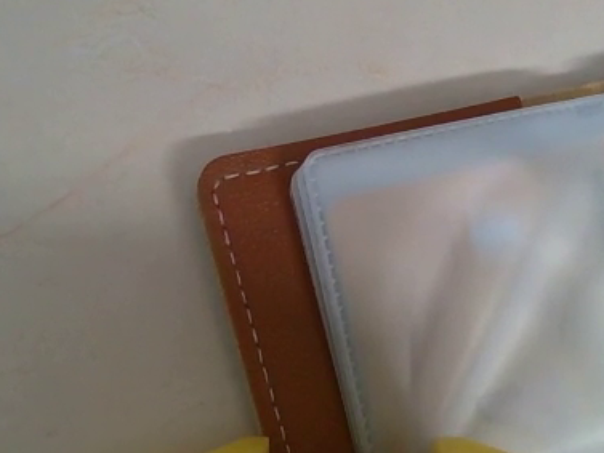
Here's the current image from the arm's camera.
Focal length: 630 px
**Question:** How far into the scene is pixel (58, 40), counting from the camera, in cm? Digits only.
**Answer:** 9.5

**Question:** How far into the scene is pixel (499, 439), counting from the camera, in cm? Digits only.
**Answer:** 10.3

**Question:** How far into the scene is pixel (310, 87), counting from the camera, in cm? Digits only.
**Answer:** 10.5

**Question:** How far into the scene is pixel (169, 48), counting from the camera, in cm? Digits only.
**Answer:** 10.0

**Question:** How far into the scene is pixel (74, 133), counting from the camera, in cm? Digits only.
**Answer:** 9.5

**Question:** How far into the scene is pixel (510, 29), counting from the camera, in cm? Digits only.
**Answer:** 11.7

